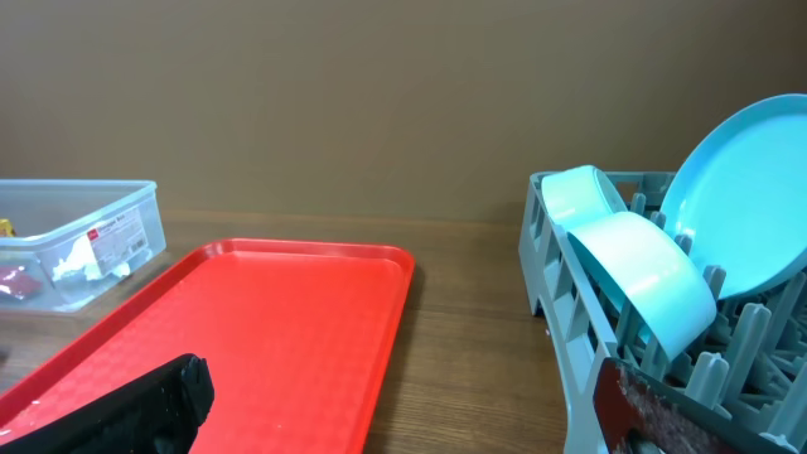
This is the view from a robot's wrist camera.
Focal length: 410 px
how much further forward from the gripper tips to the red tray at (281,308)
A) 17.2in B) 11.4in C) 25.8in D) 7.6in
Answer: B
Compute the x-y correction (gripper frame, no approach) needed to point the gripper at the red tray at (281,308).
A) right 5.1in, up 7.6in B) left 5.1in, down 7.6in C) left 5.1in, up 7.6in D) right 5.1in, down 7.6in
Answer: B
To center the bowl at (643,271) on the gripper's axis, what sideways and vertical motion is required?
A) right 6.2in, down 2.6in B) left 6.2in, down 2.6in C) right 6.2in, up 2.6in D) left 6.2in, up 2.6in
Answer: A
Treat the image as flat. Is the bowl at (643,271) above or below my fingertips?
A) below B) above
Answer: B
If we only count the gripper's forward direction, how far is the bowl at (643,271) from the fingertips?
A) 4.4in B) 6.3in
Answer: B
